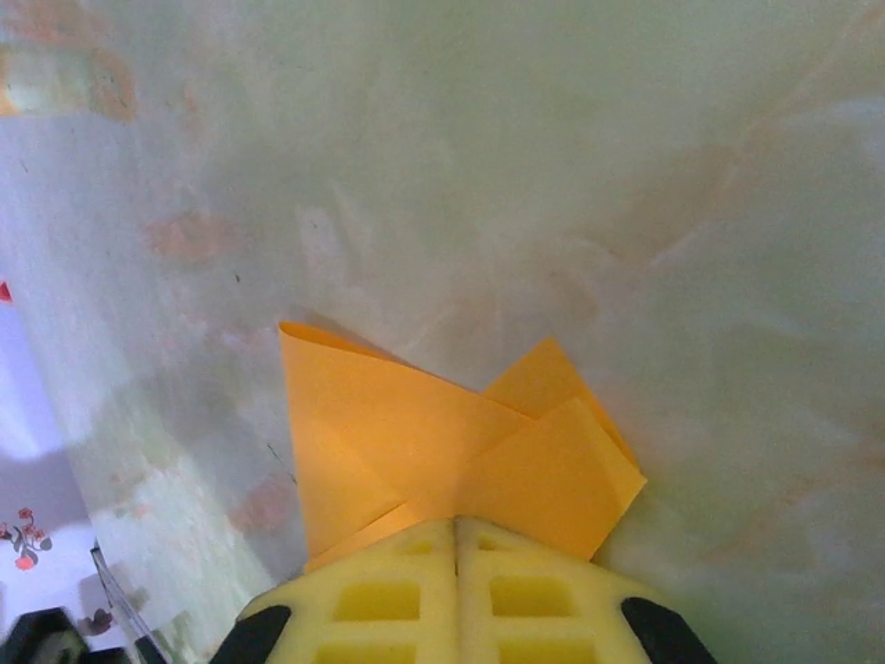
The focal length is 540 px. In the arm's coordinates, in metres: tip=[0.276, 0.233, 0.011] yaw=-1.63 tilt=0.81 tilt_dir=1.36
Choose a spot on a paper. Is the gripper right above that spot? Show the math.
Paper: pixel (401, 448)
Where the gripper would land: (466, 536)
Offset right in the image ≈ -0.016 m
Offset up in the image ≈ 0.012 m
Image right, in the arm's axes = (cos(yaw), sin(yaw)) = (cos(-1.63), sin(-1.63)) = (-0.059, -0.998)
Image up, in the arm's axes = (-sin(yaw), cos(yaw)) = (0.998, -0.059)
Move = offset right · image right + offset up · image up = -0.016 · (-0.059, -0.998) + 0.012 · (0.998, -0.059) = (0.013, 0.015) m
New position = tip + move = (0.276, 0.233) + (0.013, 0.015) = (0.289, 0.248) m
Distance to move = √(0.013² + 0.015²) = 0.01985 m
Lined up (within 0.02 m)? 0.01985 < 0.02, so yes
